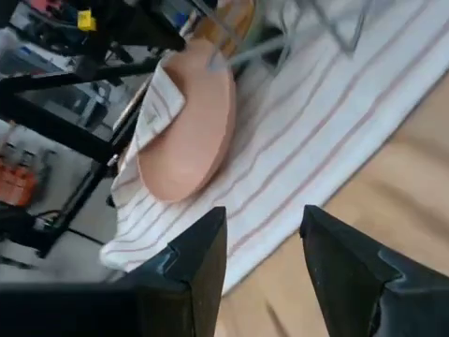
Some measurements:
Which half of the frame is the better place to drop a tool that must not touch the part of the cloth seen at x=322, y=111, left or right? left
Which side, left or right, should the arm veer to avoid clipping the cloth seen at x=322, y=111? left
